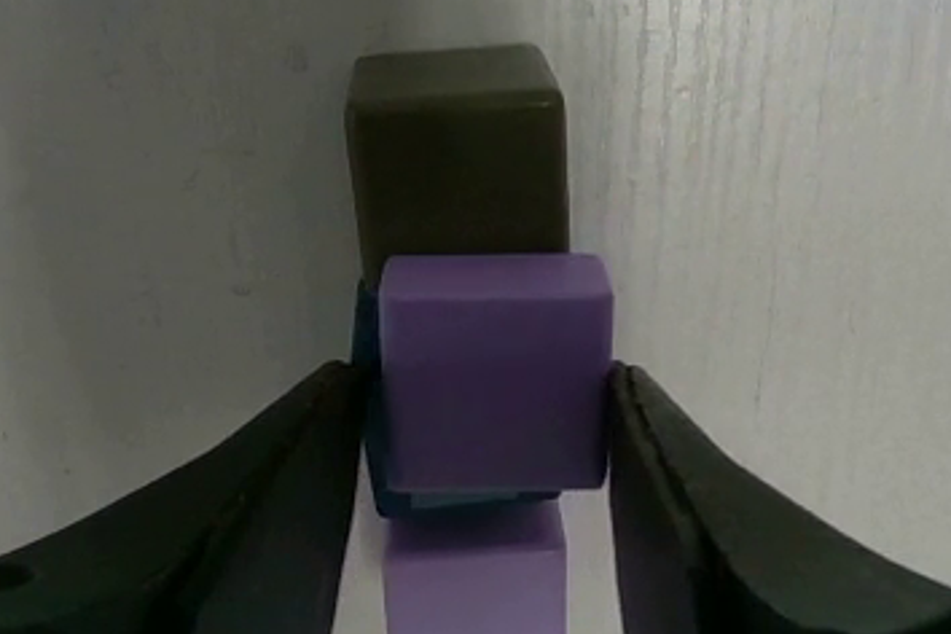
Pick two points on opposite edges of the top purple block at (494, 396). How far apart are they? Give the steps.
True size: about 3.4 cm
Edge pixels: (494, 256), (494, 498)
Apparent size = 498 - 256 = 242 px
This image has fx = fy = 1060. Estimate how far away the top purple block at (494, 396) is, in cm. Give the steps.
Depth = focal length * true size / apparent size = 1060 * 3.4 / 242 = 14.9 cm
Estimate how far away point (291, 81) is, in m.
0.163
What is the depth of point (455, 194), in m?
0.142
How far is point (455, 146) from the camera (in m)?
0.140
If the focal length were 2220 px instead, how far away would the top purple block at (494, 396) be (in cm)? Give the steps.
Depth = focal length * true size / apparent size = 2220 * 3.4 / 242 = 31.2 cm
